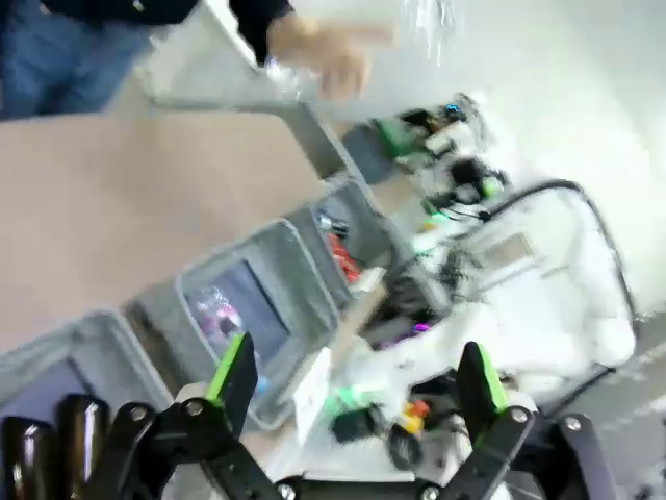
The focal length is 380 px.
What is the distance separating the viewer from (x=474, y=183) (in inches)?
23.44

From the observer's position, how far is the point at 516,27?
2.126 meters

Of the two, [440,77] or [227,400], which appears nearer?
[227,400]

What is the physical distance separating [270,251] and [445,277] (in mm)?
1634

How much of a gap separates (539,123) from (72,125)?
2.724 meters

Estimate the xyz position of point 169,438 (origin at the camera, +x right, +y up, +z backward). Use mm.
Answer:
(-43, -48, -85)

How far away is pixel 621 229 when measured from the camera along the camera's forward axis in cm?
224.7

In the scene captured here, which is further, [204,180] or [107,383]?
[204,180]

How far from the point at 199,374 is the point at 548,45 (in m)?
2.880

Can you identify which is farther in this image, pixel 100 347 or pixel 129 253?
pixel 129 253

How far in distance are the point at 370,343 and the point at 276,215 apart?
1.497 m

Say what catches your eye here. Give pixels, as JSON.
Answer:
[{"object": "red can", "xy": [342, 257]}]

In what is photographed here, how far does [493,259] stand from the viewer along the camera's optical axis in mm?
2328

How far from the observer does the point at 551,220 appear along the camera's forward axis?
2269 millimetres

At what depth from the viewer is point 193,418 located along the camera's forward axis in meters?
0.092

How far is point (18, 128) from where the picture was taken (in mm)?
372

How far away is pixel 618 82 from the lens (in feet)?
6.224

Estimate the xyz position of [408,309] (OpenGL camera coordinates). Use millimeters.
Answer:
(431, -310, -2115)
